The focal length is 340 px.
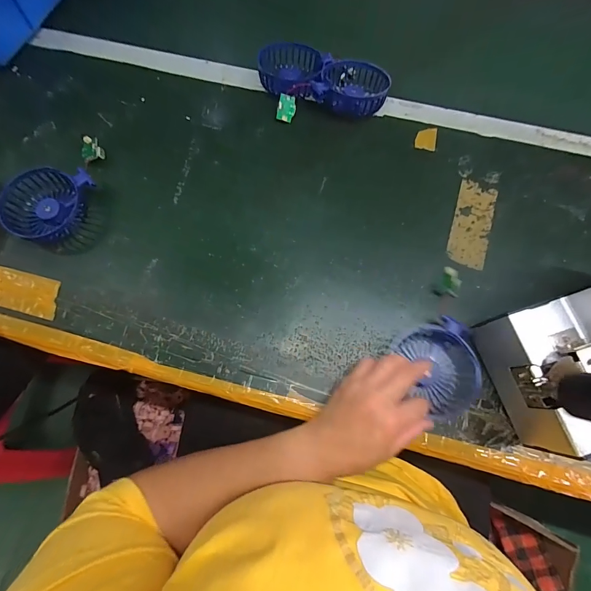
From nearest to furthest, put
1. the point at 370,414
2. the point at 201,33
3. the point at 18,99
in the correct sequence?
1. the point at 370,414
2. the point at 18,99
3. the point at 201,33

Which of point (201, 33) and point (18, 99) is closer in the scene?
point (18, 99)

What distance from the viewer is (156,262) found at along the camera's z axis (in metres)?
0.41

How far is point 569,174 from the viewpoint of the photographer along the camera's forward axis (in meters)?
0.42

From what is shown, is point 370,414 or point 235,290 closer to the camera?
point 370,414

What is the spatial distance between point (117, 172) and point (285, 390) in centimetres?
34.6

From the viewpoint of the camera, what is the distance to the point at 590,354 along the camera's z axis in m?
0.27

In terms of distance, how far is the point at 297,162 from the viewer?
441 millimetres

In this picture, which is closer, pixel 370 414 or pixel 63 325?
pixel 370 414

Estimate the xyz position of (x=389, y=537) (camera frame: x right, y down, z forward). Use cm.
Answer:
(6.7, 17.2, 24.3)

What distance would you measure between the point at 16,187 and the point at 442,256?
505mm

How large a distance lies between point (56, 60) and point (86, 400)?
617 mm

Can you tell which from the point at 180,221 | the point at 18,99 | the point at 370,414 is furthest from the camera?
the point at 18,99

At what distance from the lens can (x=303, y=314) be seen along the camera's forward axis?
39.0cm

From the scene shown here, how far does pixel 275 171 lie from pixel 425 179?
0.618 ft

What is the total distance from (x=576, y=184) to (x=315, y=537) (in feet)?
1.58

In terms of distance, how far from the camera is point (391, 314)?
0.39 meters

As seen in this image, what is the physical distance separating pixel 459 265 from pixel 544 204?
13.6 centimetres

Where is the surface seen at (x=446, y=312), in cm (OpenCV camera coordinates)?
(16.8, 1.9, 38.1)

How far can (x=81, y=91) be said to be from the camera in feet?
1.51

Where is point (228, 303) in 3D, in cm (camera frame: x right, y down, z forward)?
(-7.7, 1.0, 39.3)

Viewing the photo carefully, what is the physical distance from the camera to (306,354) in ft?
1.24

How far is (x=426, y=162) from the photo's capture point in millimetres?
431
